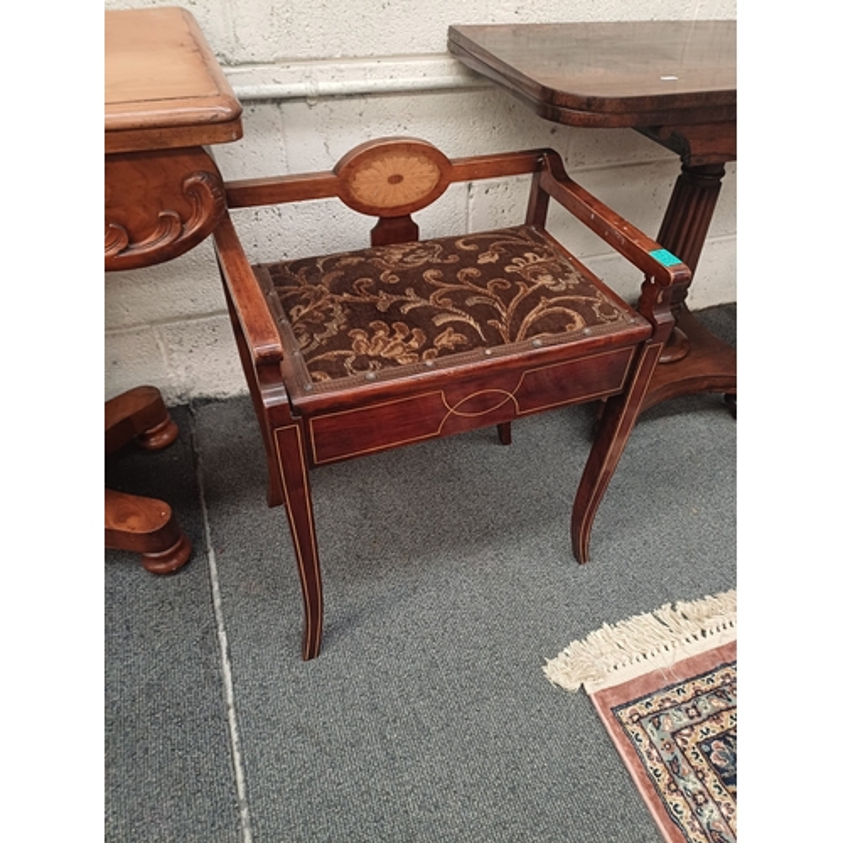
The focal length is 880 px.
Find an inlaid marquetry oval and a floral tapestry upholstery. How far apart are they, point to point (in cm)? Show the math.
Inlaid marquetry oval: at (393, 177), depth ≈ 121.5 cm
Floral tapestry upholstery: at (434, 304), depth ≈ 115.1 cm
Difference across the image ≈ 19.0 cm
Depth difference = 121.5 − 115.1 = 6.4 cm
Distance = √(difference across the image² + depth difference²) = √(19.0² + 6.4²) = 20.0 cm
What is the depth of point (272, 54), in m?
1.345
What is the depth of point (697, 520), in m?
1.506
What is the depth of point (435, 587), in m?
1.375
